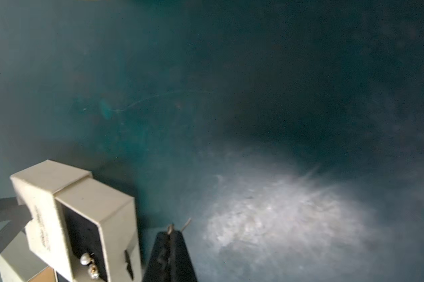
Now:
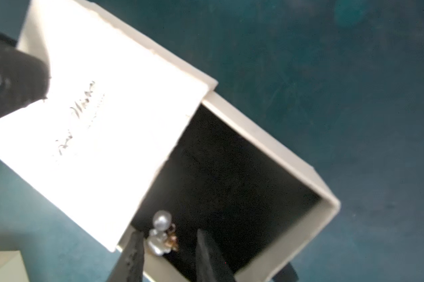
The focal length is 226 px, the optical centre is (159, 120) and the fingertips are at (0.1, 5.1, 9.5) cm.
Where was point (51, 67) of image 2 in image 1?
[28, 205]
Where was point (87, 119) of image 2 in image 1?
[41, 222]
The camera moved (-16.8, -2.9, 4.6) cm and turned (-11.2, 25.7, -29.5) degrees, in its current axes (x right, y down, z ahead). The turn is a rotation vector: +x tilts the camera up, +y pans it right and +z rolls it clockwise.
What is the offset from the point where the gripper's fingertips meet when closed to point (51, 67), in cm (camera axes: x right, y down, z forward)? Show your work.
In image 1: (28, 205)
Lens distortion: small
Without the rotation = (28, 205) rotated by (11.2, -25.7, 29.5) degrees = (-194, 43)
Parallax in x = -194 - 51 = -245 px
Pixels from centre = -194 - 159 = -353 px
Depth = (focal length * move right - pixels from centre * move ahead) / parallax = (226 * (-16.8) - (-353) * 4.6) / (-245) = (-3796.8 - (-1623.8)) / (-245) = -2173 / (-245) = 8.9 cm
Right of the camera ~ -4.3 cm
Down from the camera ~ -1.9 cm
From the fingertips = (right, down, depth) - fingertips = (-4.3, -1.9, 8.9) - (0.1, 5.1, 9.5) = (-4.4, -7.0, -0.6) cm
Between the fingers? no
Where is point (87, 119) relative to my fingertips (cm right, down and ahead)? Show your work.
In image 1: (41, 222)
Lens distortion: small
Without the rotation = (41, 222) rotated by (11.2, -25.7, 29.5) degrees = (-176, 77)
Parallax in x = -176 - 87 = -263 px
Pixels from centre = -176 - 159 = -335 px
Depth = (focal length * move right - pixels from centre * move ahead) / parallax = (226 * (-16.8) - (-335) * 4.6) / (-263) = (-3796.8 - (-1541)) / (-263) = -2255.8 / (-263) = 8.6 cm
Right of the camera = (x - centre x) * depth / focal length = (87 - 159) * 8.6 / 226 = -2.7 cm
Down from the camera = (y - centre y) * depth / focal length = (119 - 120) * 8.6 / 226 = 0.0 cm
From the fingertips = (right, down, depth) - fingertips = (-2.7, 0.0, 8.6) - (0.1, 5.1, 9.5) = (-2.8, -5.1, -0.9) cm
Between the fingers? no
